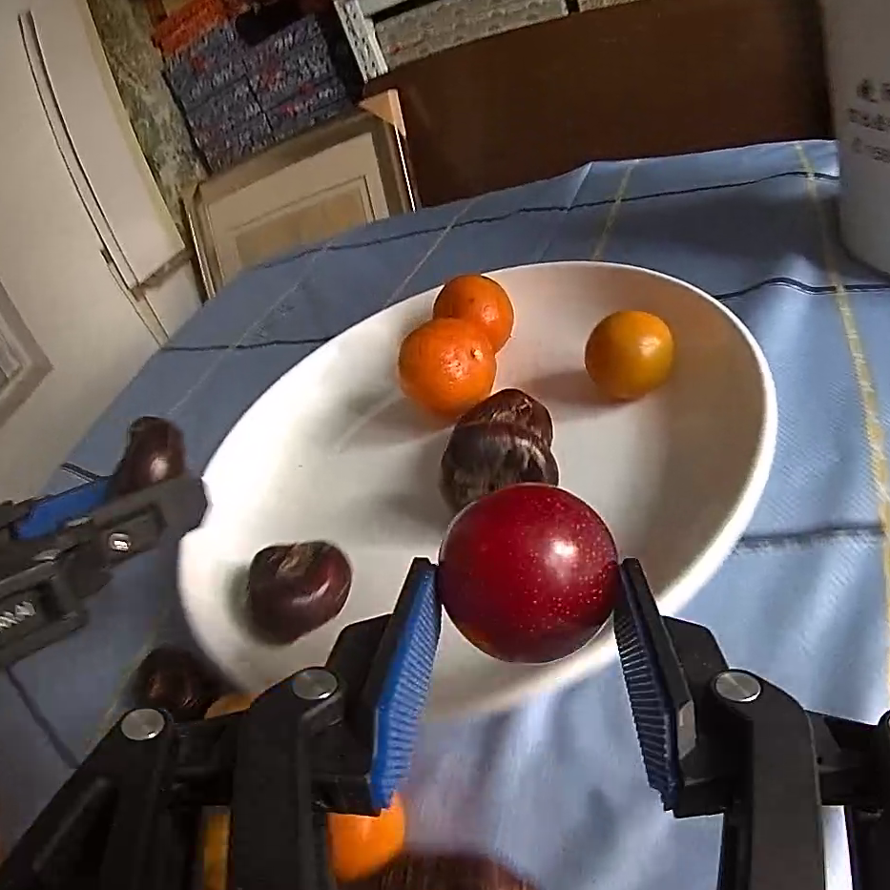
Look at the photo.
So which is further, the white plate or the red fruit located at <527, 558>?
The white plate, I'd say.

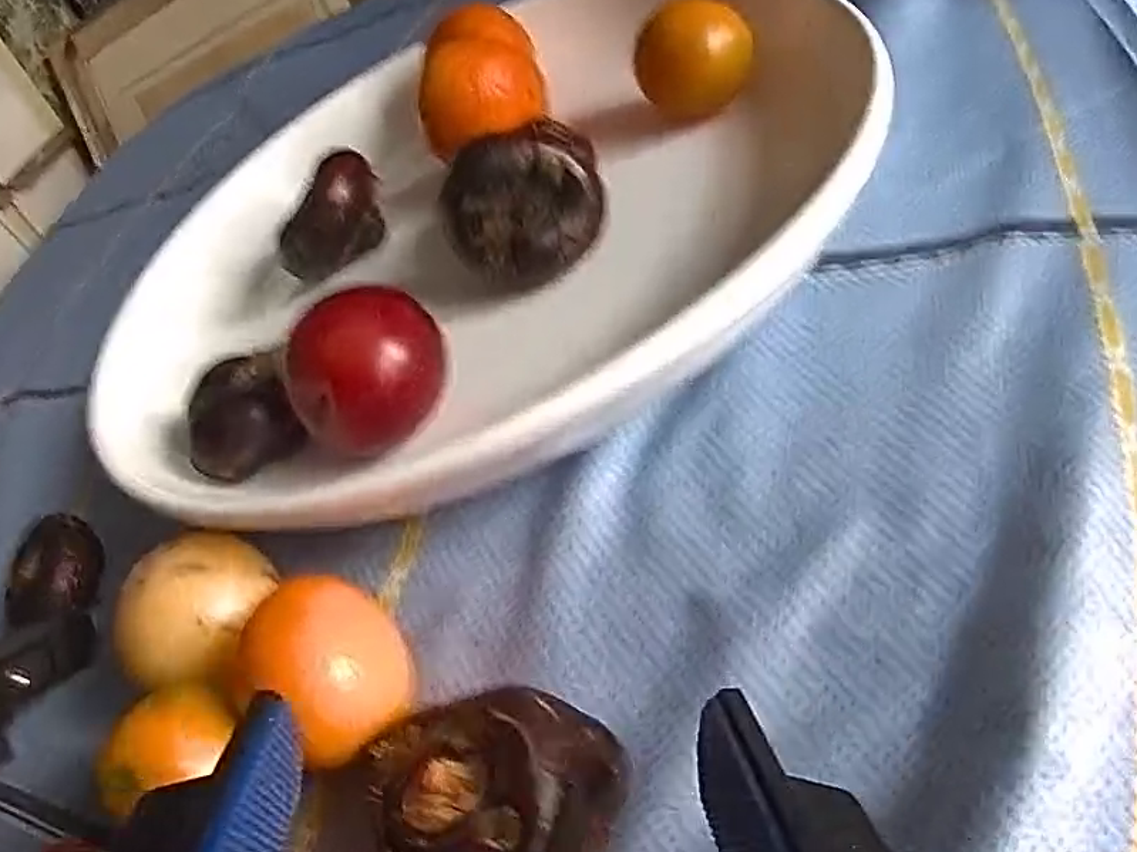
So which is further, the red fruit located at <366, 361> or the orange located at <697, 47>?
The orange, I'd say.

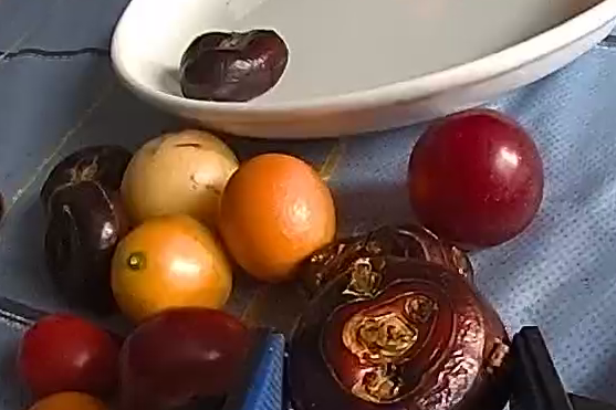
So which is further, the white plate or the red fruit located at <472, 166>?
The white plate, I'd say.

